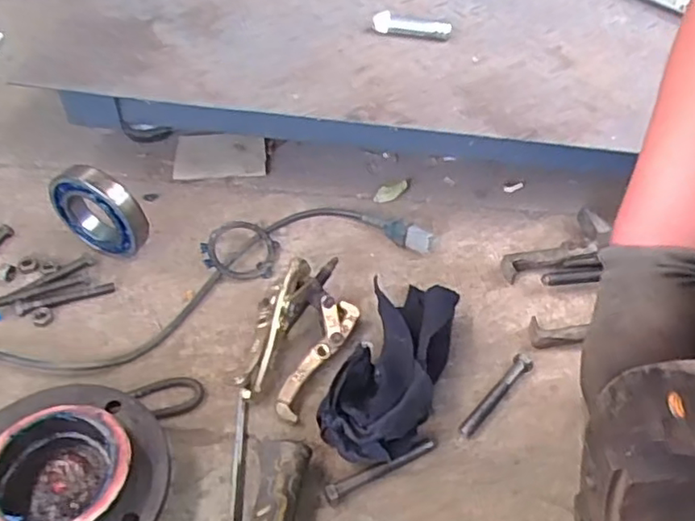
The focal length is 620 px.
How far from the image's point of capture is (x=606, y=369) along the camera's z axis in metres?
0.398

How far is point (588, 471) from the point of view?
0.383 metres

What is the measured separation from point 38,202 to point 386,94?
0.394 m

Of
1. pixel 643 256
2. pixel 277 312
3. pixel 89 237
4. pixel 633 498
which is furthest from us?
pixel 89 237

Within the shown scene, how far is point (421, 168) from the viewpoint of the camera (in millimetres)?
733

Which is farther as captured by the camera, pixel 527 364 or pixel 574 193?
pixel 574 193

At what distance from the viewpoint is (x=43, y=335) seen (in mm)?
561

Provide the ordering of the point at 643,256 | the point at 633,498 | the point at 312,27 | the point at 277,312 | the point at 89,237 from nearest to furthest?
1. the point at 633,498
2. the point at 643,256
3. the point at 277,312
4. the point at 89,237
5. the point at 312,27

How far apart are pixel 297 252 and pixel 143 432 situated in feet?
0.807

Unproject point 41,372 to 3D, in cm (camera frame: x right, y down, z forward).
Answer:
(-26.1, 9.5, 53.1)

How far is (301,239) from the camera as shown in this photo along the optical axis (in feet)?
2.157

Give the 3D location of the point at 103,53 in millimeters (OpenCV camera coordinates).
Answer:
(-264, -223, 672)

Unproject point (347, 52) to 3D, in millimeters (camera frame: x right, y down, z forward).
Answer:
(0, -234, 702)

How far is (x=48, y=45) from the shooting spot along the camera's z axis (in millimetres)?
681

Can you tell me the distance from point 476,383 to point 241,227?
281 millimetres

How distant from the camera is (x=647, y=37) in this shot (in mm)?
751

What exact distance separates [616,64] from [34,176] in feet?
2.207

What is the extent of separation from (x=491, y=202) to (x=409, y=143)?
12.6cm

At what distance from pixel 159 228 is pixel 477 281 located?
33.6 centimetres

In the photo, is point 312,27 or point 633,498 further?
point 312,27

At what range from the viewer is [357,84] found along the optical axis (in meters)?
0.663

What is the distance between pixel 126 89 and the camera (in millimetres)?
640

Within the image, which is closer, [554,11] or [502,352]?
[502,352]
